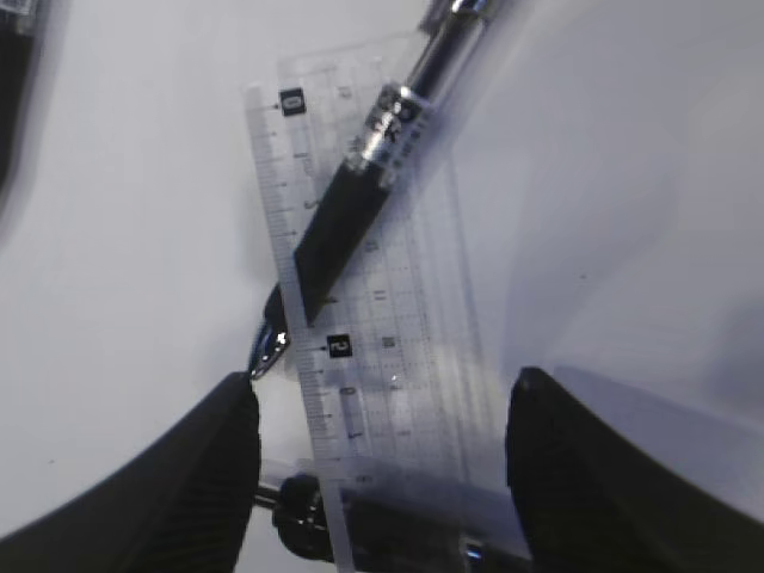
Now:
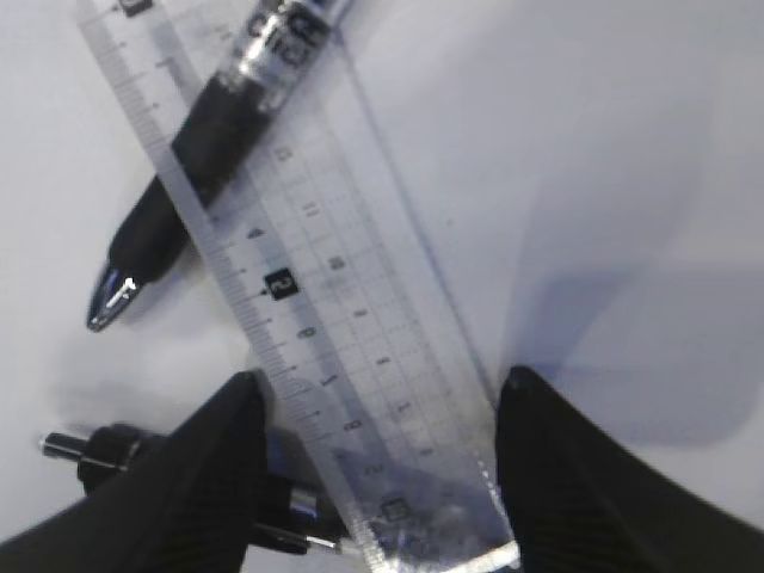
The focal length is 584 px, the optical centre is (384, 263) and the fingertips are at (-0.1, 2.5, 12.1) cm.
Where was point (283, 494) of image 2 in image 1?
[435, 535]
